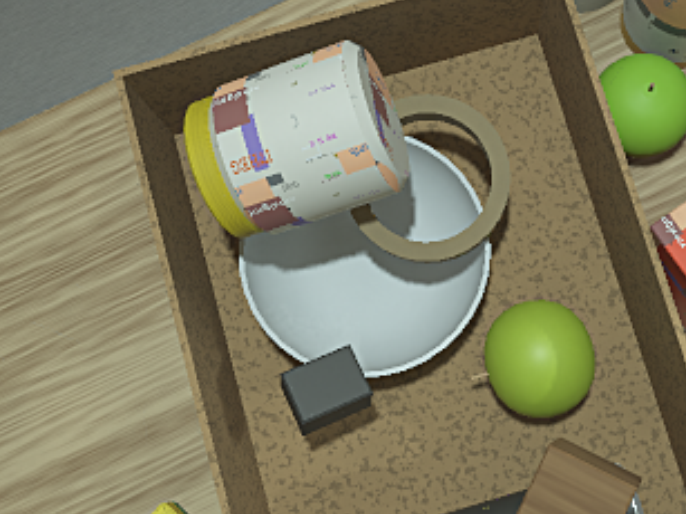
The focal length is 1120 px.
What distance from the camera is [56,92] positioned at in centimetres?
175.6

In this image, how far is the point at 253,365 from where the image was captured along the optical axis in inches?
28.44

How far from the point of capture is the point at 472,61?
744mm

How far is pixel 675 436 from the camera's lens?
0.663 meters

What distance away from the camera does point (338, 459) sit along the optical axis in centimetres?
70.6

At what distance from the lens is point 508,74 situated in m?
0.740

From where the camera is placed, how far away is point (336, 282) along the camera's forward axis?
28.44 inches
